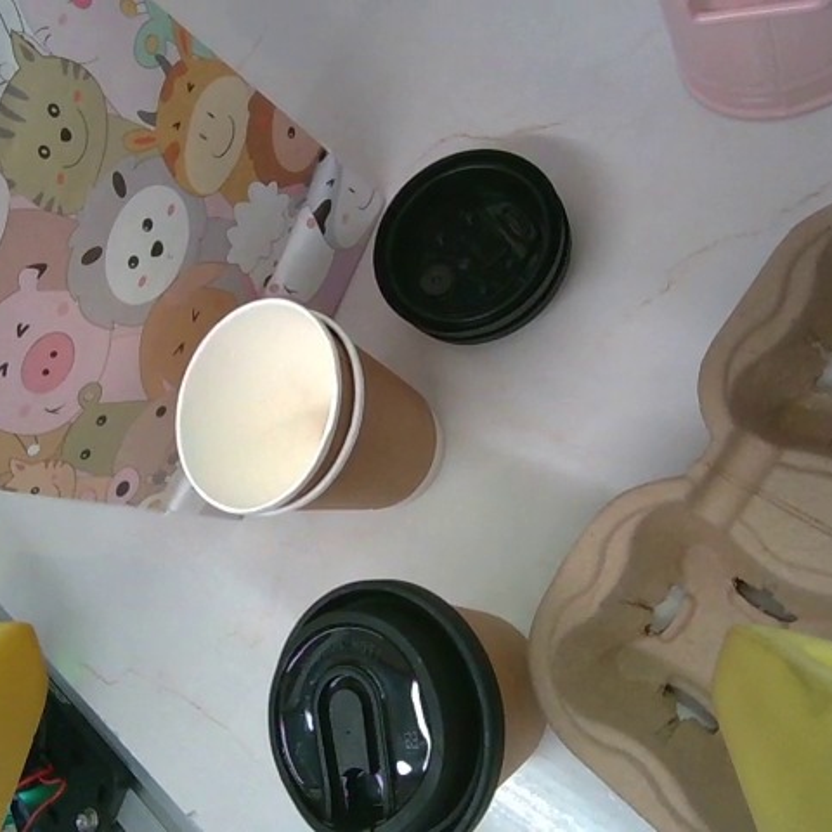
In the image, which vertical direction moves the gripper away from the lid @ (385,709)?
up
quick one: in the image, would the cup go down or up to get to the lid?
down
If the goal is to move the gripper toward the cup, is the correct sideways direction left or right?
left
